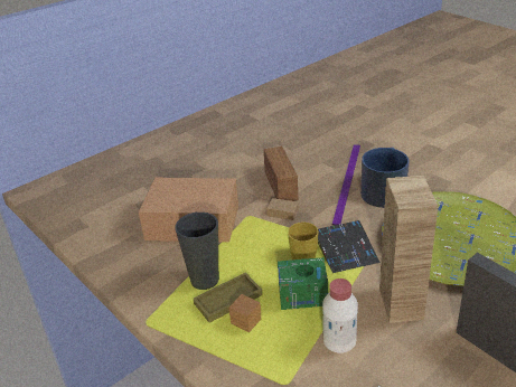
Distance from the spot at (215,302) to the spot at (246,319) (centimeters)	8
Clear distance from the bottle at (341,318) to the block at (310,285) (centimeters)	4
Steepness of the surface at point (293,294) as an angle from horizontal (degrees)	90
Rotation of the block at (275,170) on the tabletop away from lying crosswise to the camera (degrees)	77
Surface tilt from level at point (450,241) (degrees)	0
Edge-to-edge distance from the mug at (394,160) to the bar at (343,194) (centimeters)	2
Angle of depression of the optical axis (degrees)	35
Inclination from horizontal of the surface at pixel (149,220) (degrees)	90
